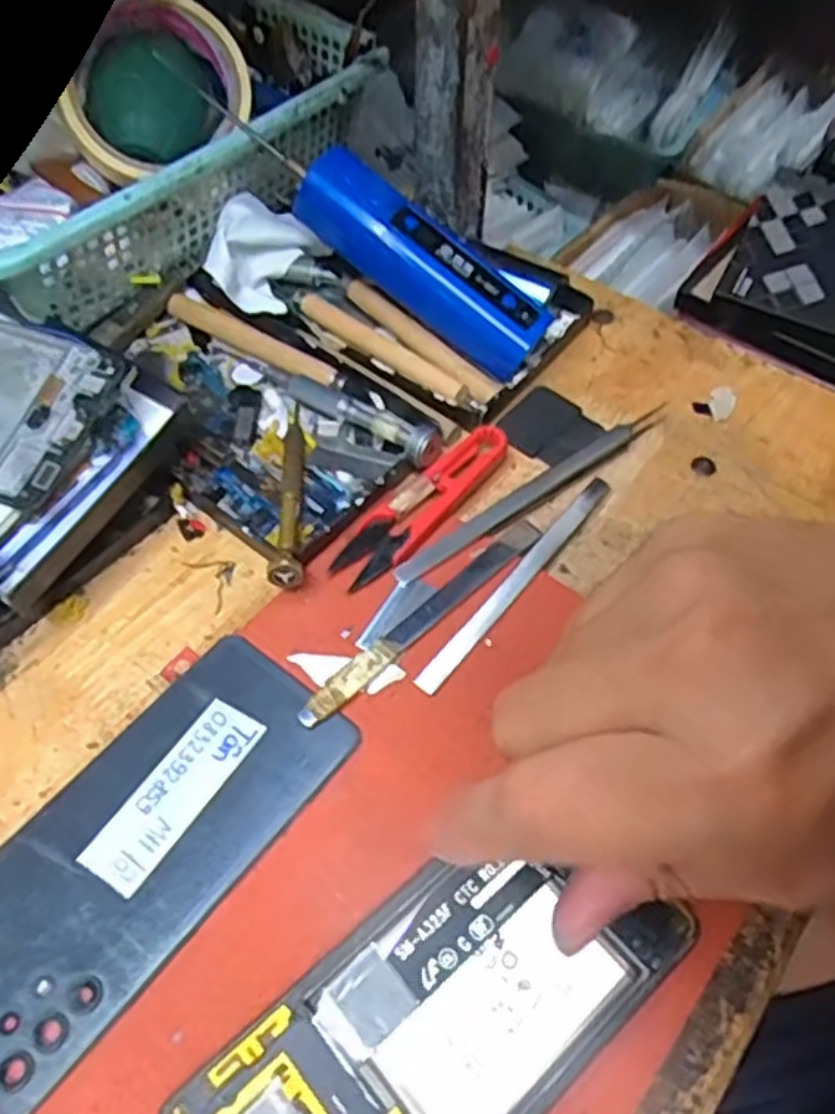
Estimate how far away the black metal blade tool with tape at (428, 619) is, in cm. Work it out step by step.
Opposite edges: (301, 721), (533, 525)
Physical size across the line of sight: about 12.0 cm
Size in pixels = sqrt((533 - 301)^2 + (721 - 525)^2) = 304 px
Focal length: about 860 px
Distance from the camera = focal length * physical size / size in pixels = 860 * 12.0 / 304 = 33.9 cm
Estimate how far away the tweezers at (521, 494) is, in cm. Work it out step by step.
Opposite edges: (395, 579), (663, 408)
Physical size across the line of sight: about 14.0 cm
Size in pixels = sqrt((663 - 395)^2 + (579 - 408)^2) = 318 px
Distance from the camera = focal length * physical size / size in pixels = 860 * 14.0 / 318 = 37.9 cm
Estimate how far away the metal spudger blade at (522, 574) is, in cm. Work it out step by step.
Opposite edges: (605, 481), (421, 690)
Physical size across the line of sight: about 11.3 cm
Size in pixels = sqrt((605 - 421)^2 + (690 - 481)^2) = 278 px
Distance from the camera = focal length * physical size / size in pixels = 860 * 11.3 / 278 = 35.0 cm
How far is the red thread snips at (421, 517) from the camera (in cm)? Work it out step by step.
Opposite edges: (505, 434), (349, 590)
Physical size across the line of sight: about 9.5 cm
Size in pixels = sqrt((505 - 349)^2 + (590 - 434)^2) = 221 px
Distance from the camera = focal length * physical size / size in pixels = 860 * 9.5 / 221 = 37.0 cm
